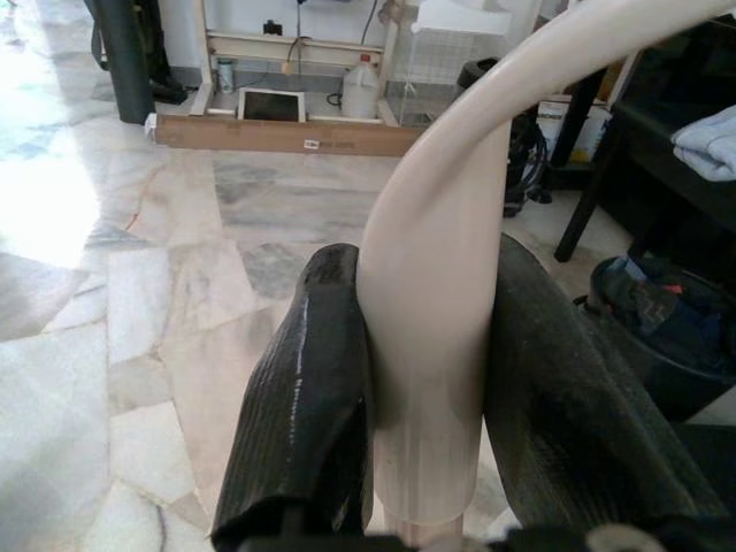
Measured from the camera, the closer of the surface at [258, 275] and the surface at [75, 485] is the surface at [75, 485].
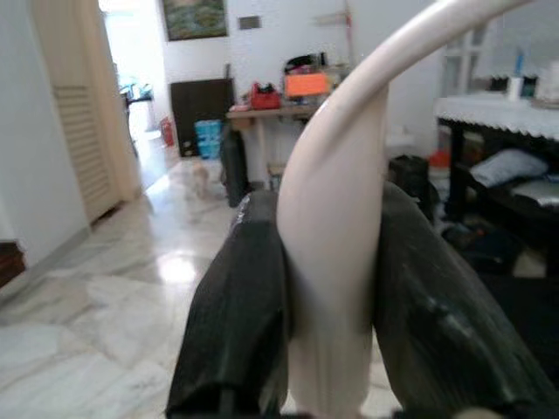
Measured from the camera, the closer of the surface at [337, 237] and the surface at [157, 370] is the surface at [337, 237].
